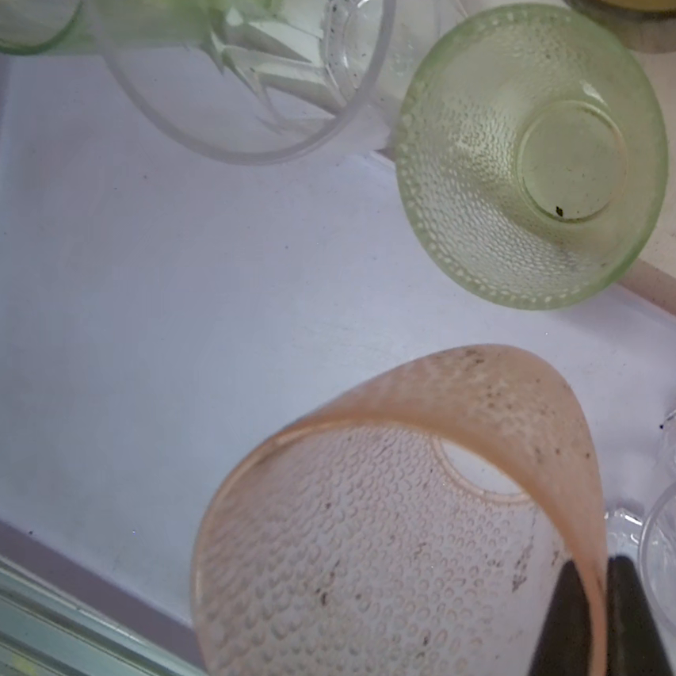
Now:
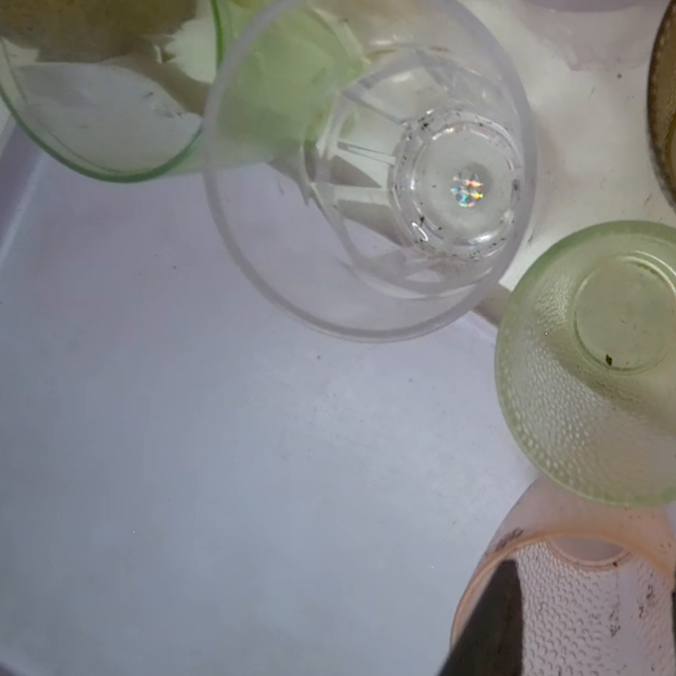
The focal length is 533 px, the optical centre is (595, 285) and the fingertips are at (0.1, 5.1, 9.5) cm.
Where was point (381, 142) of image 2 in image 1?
[306, 16]
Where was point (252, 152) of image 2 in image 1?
[156, 21]
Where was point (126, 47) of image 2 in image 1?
out of view
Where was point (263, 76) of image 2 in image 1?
out of view
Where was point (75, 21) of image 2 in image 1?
out of view
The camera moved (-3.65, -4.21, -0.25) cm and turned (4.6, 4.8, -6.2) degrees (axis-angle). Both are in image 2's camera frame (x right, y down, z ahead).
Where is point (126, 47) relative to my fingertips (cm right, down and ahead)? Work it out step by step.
Same point in image 1: out of view, so can't triangulate
Estimated depth ≈ 18.0 cm
Right of the camera ≈ -15.9 cm
Down from the camera ≈ -7.5 cm
Offset = (right, down, depth) - fingertips = (-15.9, -7.5, 18.0) - (0.1, 5.1, 9.5) = (-16.0, -12.6, 8.5) cm
If I closed now, would that point be between the fingertips? no
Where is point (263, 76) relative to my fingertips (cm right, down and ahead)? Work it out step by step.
Same point in image 1: out of view, so can't triangulate
Estimated depth ≈ 14.0 cm
Right of the camera ≈ -8.7 cm
Down from the camera ≈ -5.1 cm
Offset = (right, down, depth) - fingertips = (-8.7, -5.1, 14.0) - (0.1, 5.1, 9.5) = (-8.8, -10.2, 4.5) cm
If I closed now, would that point be between the fingertips? no
